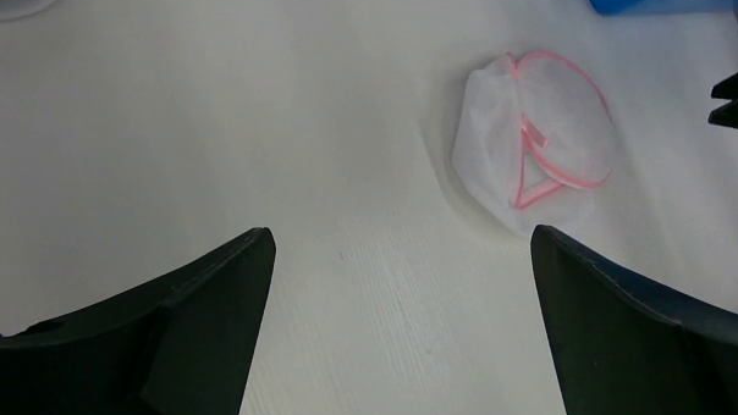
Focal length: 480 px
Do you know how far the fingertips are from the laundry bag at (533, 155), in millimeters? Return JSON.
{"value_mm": 369}

